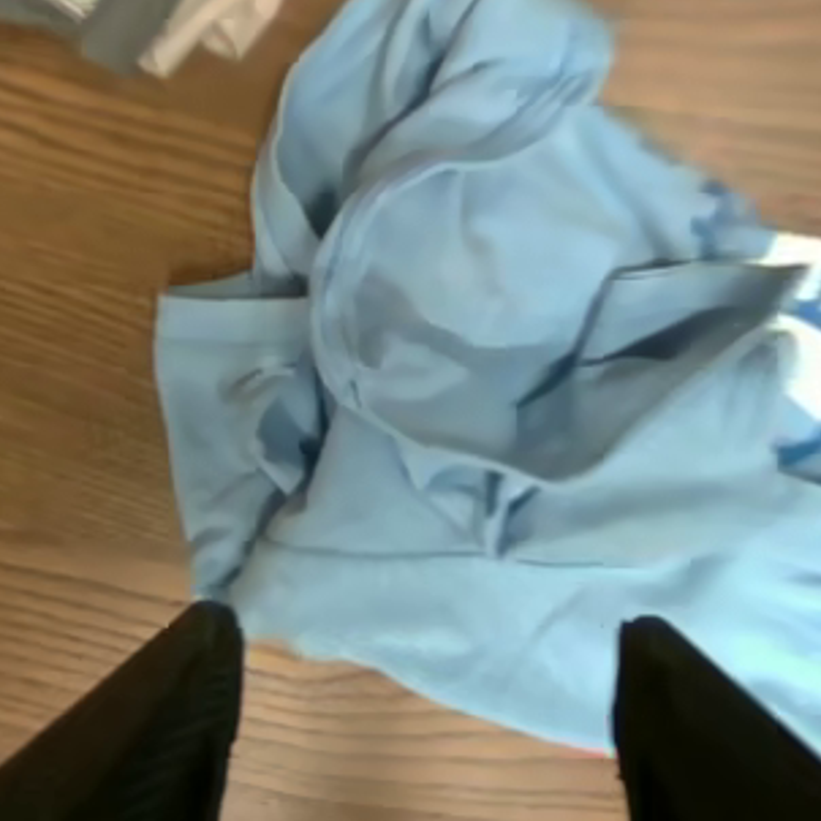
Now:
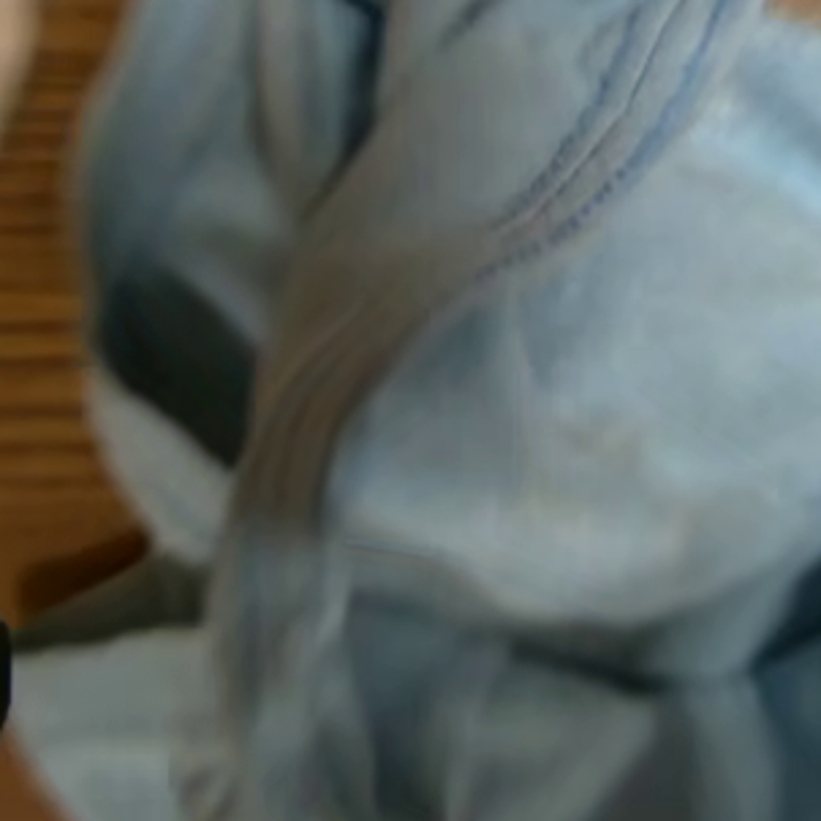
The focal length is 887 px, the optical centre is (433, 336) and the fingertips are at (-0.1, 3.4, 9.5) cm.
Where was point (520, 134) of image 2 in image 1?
[481, 120]
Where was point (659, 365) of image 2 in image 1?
[513, 232]
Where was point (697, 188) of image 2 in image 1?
[547, 168]
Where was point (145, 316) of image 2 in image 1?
[291, 155]
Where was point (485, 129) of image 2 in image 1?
[473, 115]
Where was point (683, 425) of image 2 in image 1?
[516, 262]
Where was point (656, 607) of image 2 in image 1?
[482, 338]
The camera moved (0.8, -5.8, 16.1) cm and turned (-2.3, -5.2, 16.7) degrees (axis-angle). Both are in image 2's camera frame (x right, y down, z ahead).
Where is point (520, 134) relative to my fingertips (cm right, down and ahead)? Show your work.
In image 1: (481, 120)
Lens distortion: small
Corrected for the turn = (481, 120) rotated by (2.3, 5.2, -16.7) degrees = (491, 64)
Parallax in y = 64 - 134 = -70 px
Pixels from centre = 64 - 336 = -272 px
Depth = (focal length * move down - pixels from centre * move ahead) / parallax = (887 * (-5.8) - (-272) * 16.1) / (-70) = (-5144.6 - (-4379.2)) / (-70) = -765.4 / (-70) = 10.9 cm
Right of the camera = (x - centre x) * depth / focal length = (520 - 433) * 10.9 / 887 = 1.1 cm
Down from the camera = (y - centre y) * depth / focal length = (134 - 336) * 10.9 / 887 = -2.5 cm
From the fingertips = (right, down, depth) - fingertips = (1.1, -2.5, 10.9) - (-0.1, 3.4, 9.5) = (1.2, -5.9, 1.4) cm
Between the fingers? no
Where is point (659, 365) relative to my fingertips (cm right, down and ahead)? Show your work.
In image 1: (513, 232)
Lens distortion: small
Corrected for the turn = (513, 232) rotated by (2.3, 5.2, -16.7) degrees = (555, 164)
Parallax in y = 164 - 365 = -201 px
Pixels from centre = 164 - 336 = -172 px
Depth = (focal length * move down - pixels from centre * move ahead) / parallax = (887 * (-5.8) - (-172) * 16.1) / (-201) = (-5144.6 - (-2769.2)) / (-201) = -2375.4 / (-201) = 11.8 cm
Right of the camera = (x - centre x) * depth / focal length = (659 - 433) * 11.8 / 887 = 3.0 cm
Down from the camera = (y - centre y) * depth / focal length = (365 - 336) * 11.8 / 887 = 0.4 cm
From the fingertips = (right, down, depth) - fingertips = (3.0, 0.4, 11.8) - (-0.1, 3.4, 9.5) = (3.1, -3.0, 2.3) cm
Between the fingers? no
